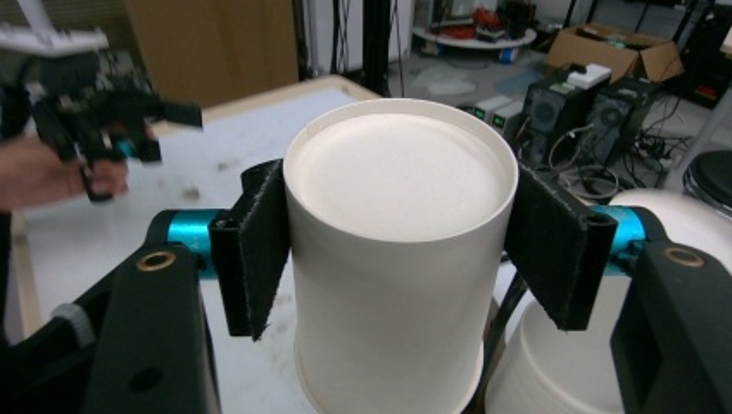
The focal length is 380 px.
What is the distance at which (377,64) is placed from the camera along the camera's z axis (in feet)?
4.918

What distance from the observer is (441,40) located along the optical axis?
2.766 m

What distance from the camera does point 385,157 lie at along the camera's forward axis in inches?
3.87

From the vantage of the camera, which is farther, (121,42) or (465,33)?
(465,33)

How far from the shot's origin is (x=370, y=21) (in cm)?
138.9

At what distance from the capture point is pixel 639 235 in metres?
0.079

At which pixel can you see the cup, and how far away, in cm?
[401, 240], 7.6 cm

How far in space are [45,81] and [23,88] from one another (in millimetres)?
35

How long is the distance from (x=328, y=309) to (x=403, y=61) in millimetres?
2948

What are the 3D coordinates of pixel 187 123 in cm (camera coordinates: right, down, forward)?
(-18.2, -8.7, 38.2)

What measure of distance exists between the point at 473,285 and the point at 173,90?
6.483 feet

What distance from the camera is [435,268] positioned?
3.18 inches

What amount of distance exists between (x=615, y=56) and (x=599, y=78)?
3.168 feet

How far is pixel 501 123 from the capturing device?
5.886ft

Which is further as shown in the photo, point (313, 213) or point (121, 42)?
point (121, 42)

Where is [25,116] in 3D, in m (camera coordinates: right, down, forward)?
(-0.303, -0.082, 0.332)

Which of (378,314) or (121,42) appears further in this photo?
(121,42)

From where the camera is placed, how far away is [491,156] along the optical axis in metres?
0.101
